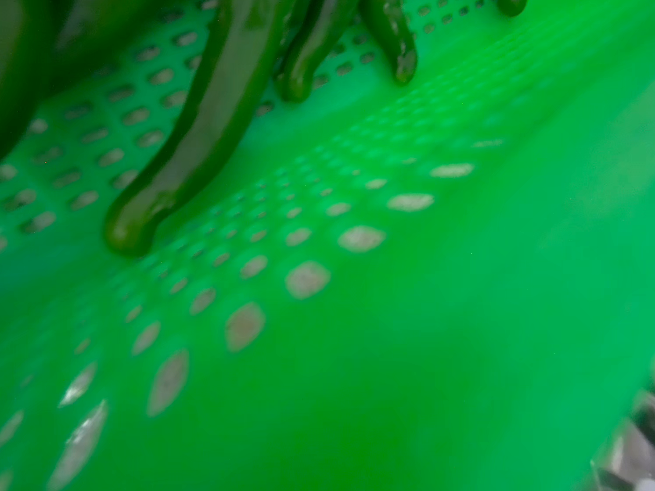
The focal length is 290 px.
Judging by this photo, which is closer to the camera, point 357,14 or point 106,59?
point 106,59

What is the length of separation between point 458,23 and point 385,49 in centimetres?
4.3

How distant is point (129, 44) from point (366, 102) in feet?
0.246

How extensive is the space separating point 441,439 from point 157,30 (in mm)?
112

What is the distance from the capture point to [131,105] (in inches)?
3.42

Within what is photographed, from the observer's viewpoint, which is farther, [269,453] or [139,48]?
[139,48]

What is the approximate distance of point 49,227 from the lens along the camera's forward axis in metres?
0.087

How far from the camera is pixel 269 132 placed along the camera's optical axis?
0.101 metres

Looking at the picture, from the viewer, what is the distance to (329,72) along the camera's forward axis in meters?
0.107

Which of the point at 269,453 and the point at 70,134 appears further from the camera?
the point at 70,134

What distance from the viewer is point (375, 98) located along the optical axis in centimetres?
11.4

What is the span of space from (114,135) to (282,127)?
4.8 cm

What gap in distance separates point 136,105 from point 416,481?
10.5cm

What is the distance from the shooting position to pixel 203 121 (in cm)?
7.5

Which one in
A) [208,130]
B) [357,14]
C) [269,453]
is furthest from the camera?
[357,14]

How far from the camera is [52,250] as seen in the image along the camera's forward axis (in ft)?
0.290

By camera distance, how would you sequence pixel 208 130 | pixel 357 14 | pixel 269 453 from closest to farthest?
pixel 269 453 → pixel 208 130 → pixel 357 14

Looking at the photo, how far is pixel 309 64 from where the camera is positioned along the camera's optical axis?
0.094 meters

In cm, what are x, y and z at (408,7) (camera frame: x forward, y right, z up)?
(11.4, 3.3, 9.0)

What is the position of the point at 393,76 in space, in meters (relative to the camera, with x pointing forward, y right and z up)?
(0.115, 0.026, 0.063)

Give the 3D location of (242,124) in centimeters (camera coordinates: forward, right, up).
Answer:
(8.1, -2.3, 3.1)

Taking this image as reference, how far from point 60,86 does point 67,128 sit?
14mm

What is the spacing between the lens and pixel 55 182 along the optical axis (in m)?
0.086
